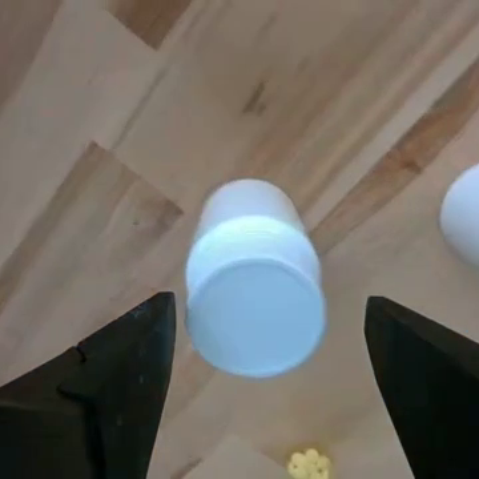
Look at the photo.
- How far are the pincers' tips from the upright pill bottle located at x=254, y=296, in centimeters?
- Something like 1.6 cm.
